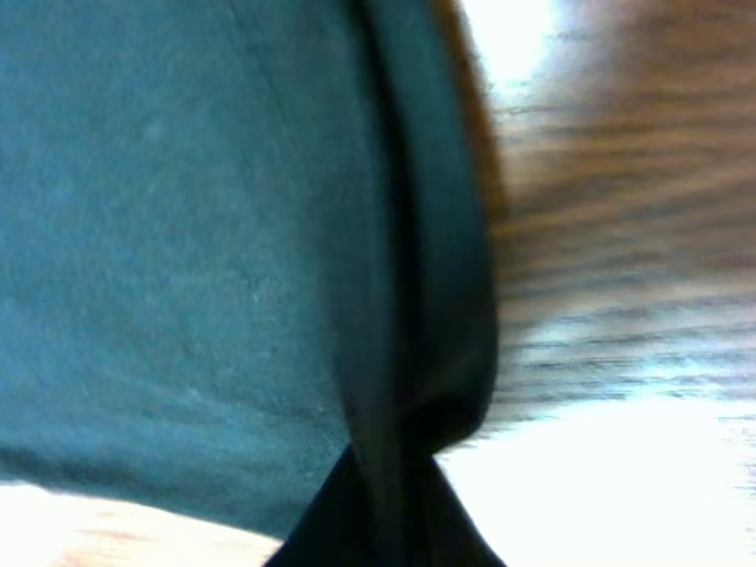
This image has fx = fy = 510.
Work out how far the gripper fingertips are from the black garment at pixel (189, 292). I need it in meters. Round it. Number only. 0.05
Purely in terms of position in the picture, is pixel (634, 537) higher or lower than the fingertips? lower
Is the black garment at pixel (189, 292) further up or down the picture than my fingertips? up
